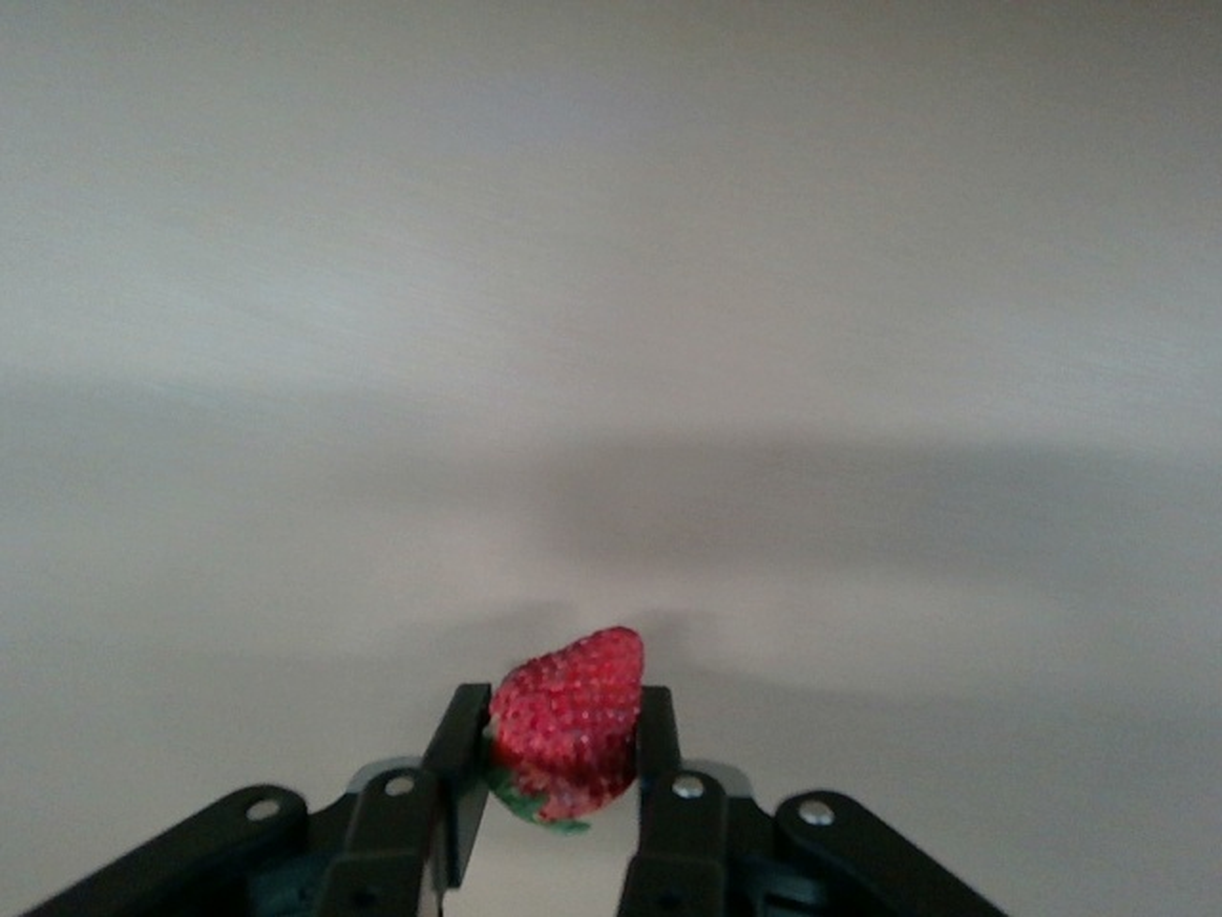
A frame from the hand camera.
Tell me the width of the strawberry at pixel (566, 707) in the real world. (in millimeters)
26 millimeters
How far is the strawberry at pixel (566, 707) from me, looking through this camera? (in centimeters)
13.0 centimeters
